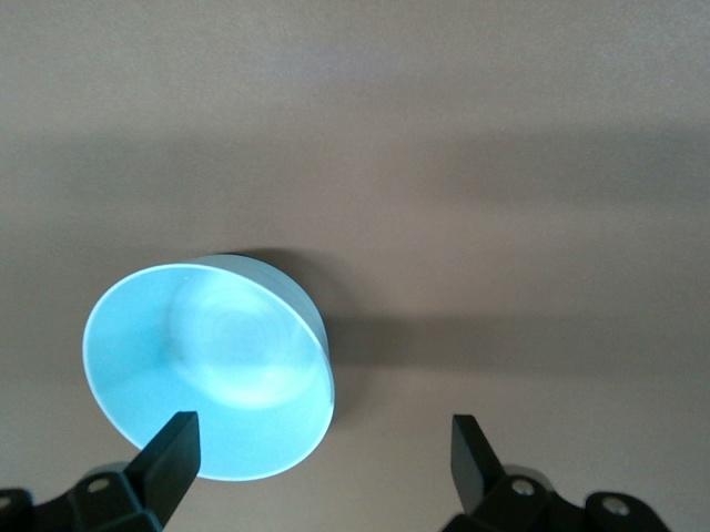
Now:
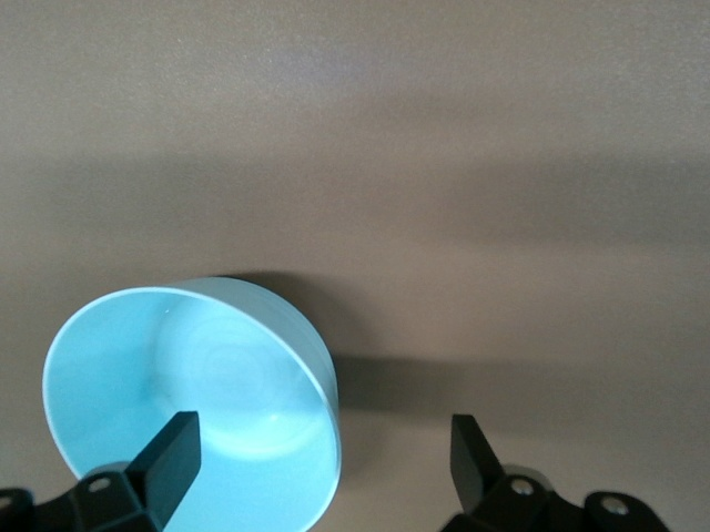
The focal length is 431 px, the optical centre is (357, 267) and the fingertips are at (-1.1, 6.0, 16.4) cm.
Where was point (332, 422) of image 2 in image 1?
[327, 373]
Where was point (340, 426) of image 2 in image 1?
[333, 376]
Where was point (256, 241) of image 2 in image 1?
[259, 218]
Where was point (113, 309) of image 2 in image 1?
[138, 284]
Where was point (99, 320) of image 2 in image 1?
[126, 294]
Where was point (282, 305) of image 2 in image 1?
[282, 275]
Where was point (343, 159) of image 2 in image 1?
[337, 139]
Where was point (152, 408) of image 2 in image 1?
[168, 368]
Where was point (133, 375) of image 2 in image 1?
[152, 340]
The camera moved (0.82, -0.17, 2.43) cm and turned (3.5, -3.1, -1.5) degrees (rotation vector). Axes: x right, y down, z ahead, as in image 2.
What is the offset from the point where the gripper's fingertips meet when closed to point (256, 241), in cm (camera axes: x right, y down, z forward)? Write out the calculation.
In image 1: (259, 218)
Lens distortion: small
Corrected for the turn = (259, 218) rotated by (-3.5, 3.1, 1.5) degrees = (285, 243)
Parallax in x = 285 - 256 = 29 px
Pixels from centre = 285 - 357 = -72 px
Depth = (focal length * move right - pixels from centre * move ahead) / parallax = (431 * 0.82 - (-72) * 2.43) / 29 = (353.42 - (-174.96)) / 29 = 528.38 / 29 = 18.2 cm
Right of the camera = (x - centre x) * depth / focal length = (256 - 357) * 18.2 / 431 = -4.3 cm
Down from the camera = (y - centre y) * depth / focal length = (241 - 267) * 18.2 / 431 = -1.1 cm
From the fingertips = (right, down, depth) - fingertips = (-4.3, -1.1, 18.2) - (-1.1, 6.0, 16.4) = (-3.2, -7.1, 1.8) cm
Would the fingertips close on that exact spot? no
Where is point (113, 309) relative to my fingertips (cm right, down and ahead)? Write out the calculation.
In image 1: (138, 284)
Lens distortion: small
Corrected for the turn = (138, 284) rotated by (-3.5, 3.1, 1.5) degrees = (165, 304)
Parallax in x = 165 - 113 = 52 px
Pixels from centre = 165 - 357 = -192 px
Depth = (focal length * move right - pixels from centre * move ahead) / parallax = (431 * 0.82 - (-192) * 2.43) / 52 = (353.42 - (-466.56)) / 52 = 819.98 / 52 = 15.8 cm
Right of the camera = (x - centre x) * depth / focal length = (113 - 357) * 15.8 / 431 = -8.9 cm
Down from the camera = (y - centre y) * depth / focal length = (309 - 267) * 15.8 / 431 = 1.5 cm
From the fingertips = (right, down, depth) - fingertips = (-8.9, 1.5, 15.8) - (-1.1, 6.0, 16.4) = (-7.8, -4.5, -0.6) cm
Would the fingertips close on that exact spot? no
